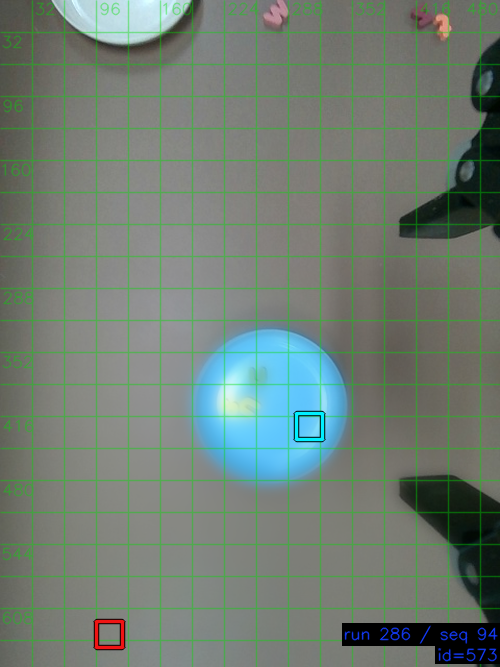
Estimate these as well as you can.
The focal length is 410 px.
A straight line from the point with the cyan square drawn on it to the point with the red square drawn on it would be 38.6 cm long.
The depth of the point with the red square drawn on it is 53.6 cm.
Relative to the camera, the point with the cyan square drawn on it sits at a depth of 53.4 cm.
